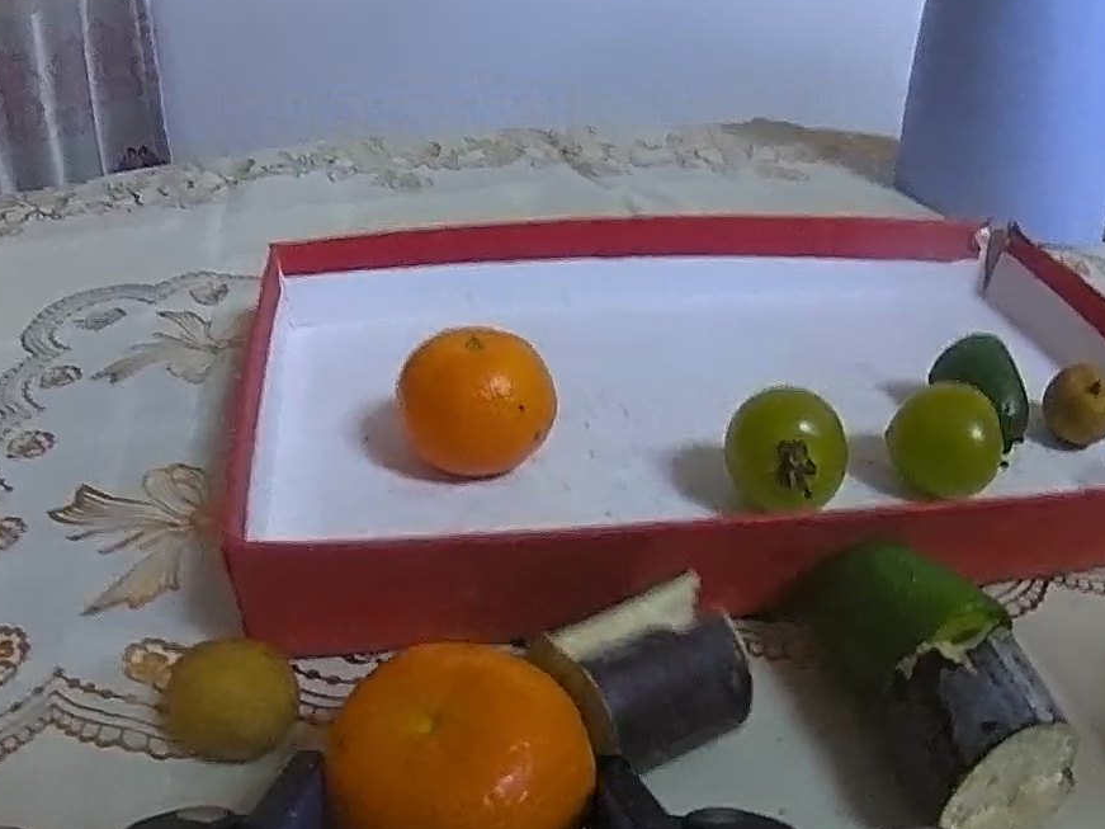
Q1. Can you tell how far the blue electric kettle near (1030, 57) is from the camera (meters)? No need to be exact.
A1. Roughly 0.42 m.

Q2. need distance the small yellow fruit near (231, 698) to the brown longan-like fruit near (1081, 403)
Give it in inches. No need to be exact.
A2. It comes to 11 in.

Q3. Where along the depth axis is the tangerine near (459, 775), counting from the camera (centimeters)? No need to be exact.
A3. It's roughly 13 cm from the lens.

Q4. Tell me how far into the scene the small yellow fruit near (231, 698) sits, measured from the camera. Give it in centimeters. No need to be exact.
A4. The camera is 18 cm from the small yellow fruit near (231, 698).

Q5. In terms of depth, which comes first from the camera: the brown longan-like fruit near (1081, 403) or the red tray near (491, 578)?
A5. Closer: the red tray

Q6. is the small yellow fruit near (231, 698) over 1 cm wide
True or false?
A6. true

